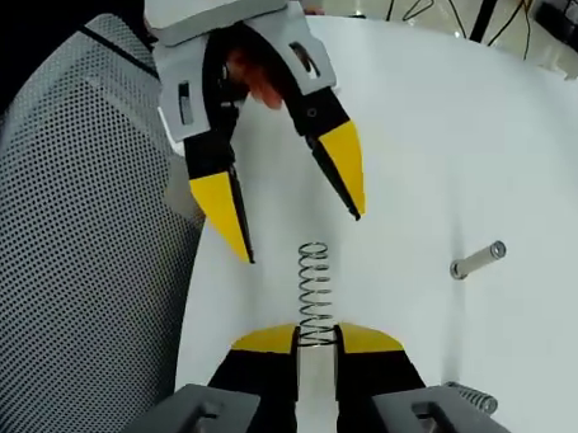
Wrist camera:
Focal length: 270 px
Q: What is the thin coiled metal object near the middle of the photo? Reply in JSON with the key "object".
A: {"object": "spring"}
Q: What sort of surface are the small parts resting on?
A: They are on a smooth white tabletop.
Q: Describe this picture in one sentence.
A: Two grippers with yellow-tipped fingers are over a white surface, one of them at a thin metal coil, with other small metal parts to the right and a grey mesh surface on the left.
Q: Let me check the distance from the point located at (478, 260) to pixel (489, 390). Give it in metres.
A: around 0.115 m
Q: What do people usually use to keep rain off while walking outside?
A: An umbrella or a raincoat
